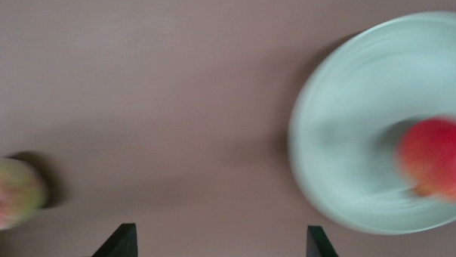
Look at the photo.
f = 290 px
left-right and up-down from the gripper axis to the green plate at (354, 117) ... 12.7 cm to the right; 5.2 cm up.
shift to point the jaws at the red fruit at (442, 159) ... 19.0 cm to the right; 1.9 cm up.
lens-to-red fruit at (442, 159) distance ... 26.0 cm.
